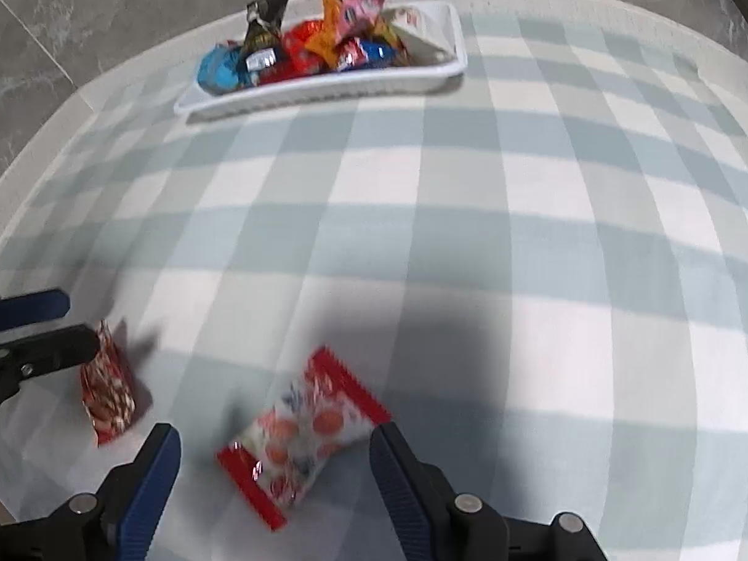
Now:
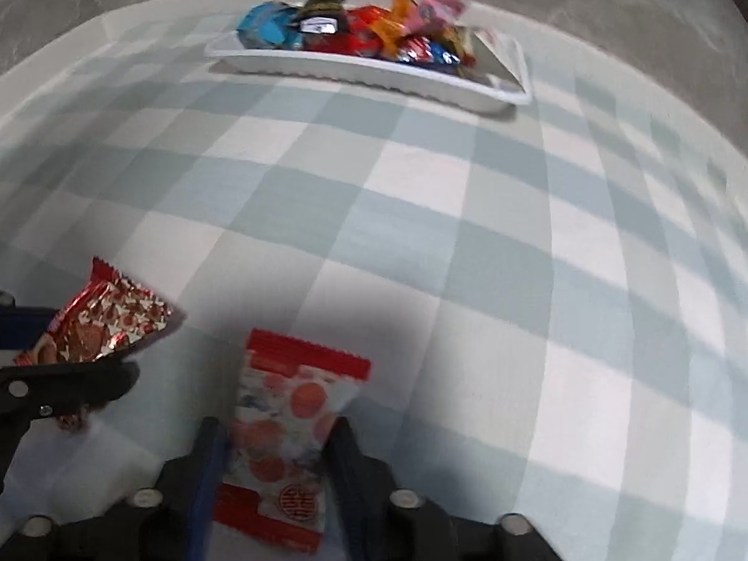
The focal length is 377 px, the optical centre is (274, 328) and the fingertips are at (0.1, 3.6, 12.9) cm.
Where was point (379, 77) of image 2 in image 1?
[327, 89]
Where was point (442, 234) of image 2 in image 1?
[402, 225]
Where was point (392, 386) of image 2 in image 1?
[372, 369]
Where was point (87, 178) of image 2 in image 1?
[107, 252]
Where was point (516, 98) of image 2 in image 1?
[452, 69]
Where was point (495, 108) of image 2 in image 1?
[438, 83]
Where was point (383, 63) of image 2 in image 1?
[326, 77]
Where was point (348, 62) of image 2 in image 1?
[297, 86]
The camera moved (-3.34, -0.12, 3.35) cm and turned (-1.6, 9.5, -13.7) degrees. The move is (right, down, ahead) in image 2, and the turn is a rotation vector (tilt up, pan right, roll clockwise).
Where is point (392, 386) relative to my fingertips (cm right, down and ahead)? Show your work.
Same point in image 1: (372, 369)
Lens distortion: small
Corrected for the turn = (372, 369) rotated by (1.6, -9.5, 13.7) degrees = (297, 372)
Shift in x = 297 - 392 = -95 px
Pixels from centre = 297 - 274 = 23 px
Depth = (focal length · move right - pixels from centre · move ahead) / shift = (377 · (-3.34) - 23 · 3.35) / (-95) = (-1259.18 - 77.05) / (-95) = -1336.23 / (-95) = 14.1 cm
Right of the camera ≈ 4.6 cm
Down from the camera ≈ 2.3 cm
From the fingertips = (right, down, depth) - fingertips = (4.6, 2.3, 14.1) - (0.1, 3.6, 12.9) = (4.5, -1.3, 1.2) cm
Would closing now pinch that exact spot? maybe
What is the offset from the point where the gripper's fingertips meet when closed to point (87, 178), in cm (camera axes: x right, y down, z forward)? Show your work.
Same point in image 1: (107, 252)
Lens distortion: too large to triangulate
Depth by eye ≈ 23.6 cm
Right of the camera ≈ -13.7 cm
Down from the camera ≈ -11.0 cm
From the fingertips = (right, down, depth) - fingertips = (-13.7, -11.0, 23.6) - (0.1, 3.6, 12.9) = (-13.8, -14.6, 10.7) cm
Would closing now pinch that exact spot? no
